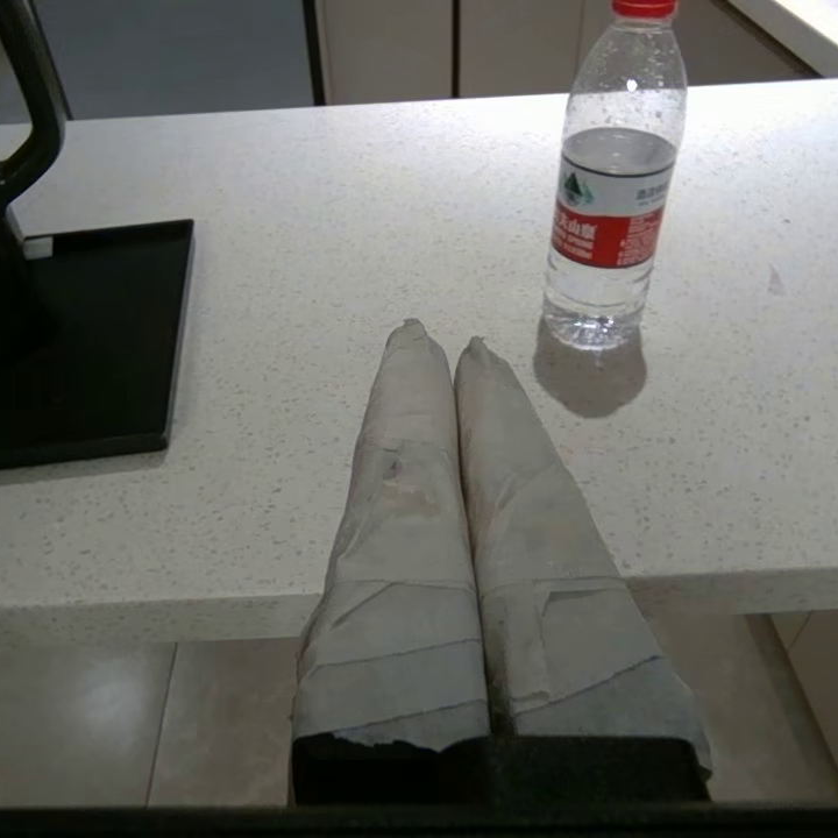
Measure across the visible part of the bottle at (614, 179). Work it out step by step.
Real size ≈ 5.9 cm
Edge pixels: (558, 173), (670, 185)
Size in pixels = √((670 − 558)² + (185 − 173)²) = 113 px
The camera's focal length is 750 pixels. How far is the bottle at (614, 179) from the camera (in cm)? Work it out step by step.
Distance from the camera = focal length × real size ÷ size in pixels = 750 × 5.9 ÷ 113 = 39.2 cm
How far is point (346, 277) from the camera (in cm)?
53.3
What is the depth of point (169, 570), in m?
0.361
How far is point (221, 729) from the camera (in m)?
1.084
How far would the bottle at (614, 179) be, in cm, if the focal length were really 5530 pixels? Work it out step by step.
Distance from the camera = focal length × real size ÷ size in pixels = 5530 × 5.9 ÷ 113 = 288.7 cm
